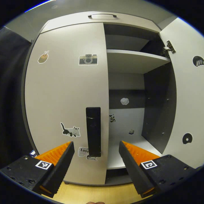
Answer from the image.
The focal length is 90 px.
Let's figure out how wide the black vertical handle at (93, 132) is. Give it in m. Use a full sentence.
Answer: To fit around the black vertical handle at (93, 132), the fingers should spread 0.029 m.
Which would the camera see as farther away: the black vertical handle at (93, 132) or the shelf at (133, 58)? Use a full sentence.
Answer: In terms of distance to the camera, between the black vertical handle at (93, 132) and the shelf at (133, 58) the larger belongs to the shelf.
